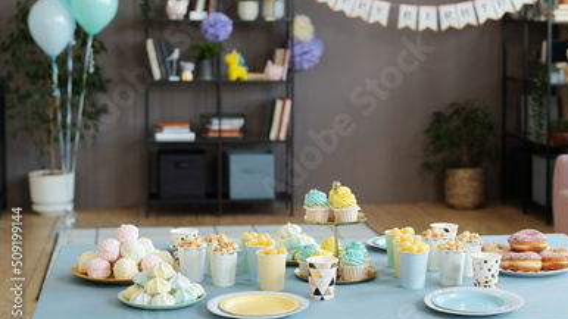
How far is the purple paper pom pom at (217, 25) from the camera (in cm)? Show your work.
Opposite edges: (200, 27), (233, 27)
Physical span ≈ 19.2 cm
Apparent span = 233 - 200 = 33 px
Focal length ≈ 960 px
Distance from the camera = focal length · physical span / apparent span = 960 · 19.2 / 33 = 558.5 cm
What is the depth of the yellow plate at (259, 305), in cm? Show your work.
Opposite edges: (218, 305), (299, 305)
Physical span ≈ 18.7 cm
Apparent span = 299 - 218 = 81 px
Distance from the camera = focal length · physical span / apparent span = 960 · 18.7 / 81 = 221.6 cm
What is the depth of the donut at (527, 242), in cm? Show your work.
Opposite edges: (507, 239), (547, 241)
Physical span ≈ 10.9 cm
Apparent span = √((547 - 507)² + (241 - 239)²) = 40 px
Distance from the camera = focal length · physical span / apparent span = 960 · 10.9 / 40 = 261.6 cm
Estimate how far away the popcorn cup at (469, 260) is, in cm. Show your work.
Opposite edges: (473, 243), (472, 276)
Physical span ≈ 8.9 cm
Apparent span = √((473 - 472)² + (276 - 243)²) = 33 px
Distance from the camera = focal length · physical span / apparent span = 960 · 8.9 / 33 = 258.9 cm
